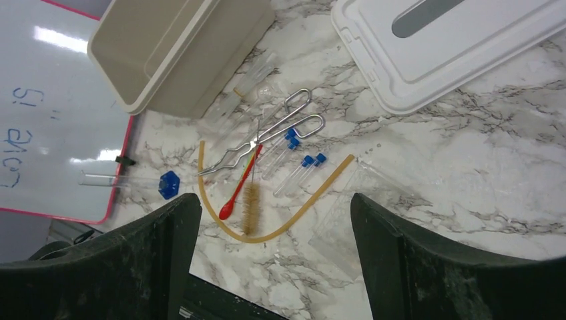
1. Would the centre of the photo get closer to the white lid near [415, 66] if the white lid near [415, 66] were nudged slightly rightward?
no
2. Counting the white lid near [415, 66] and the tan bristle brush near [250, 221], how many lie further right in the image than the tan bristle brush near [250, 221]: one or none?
one
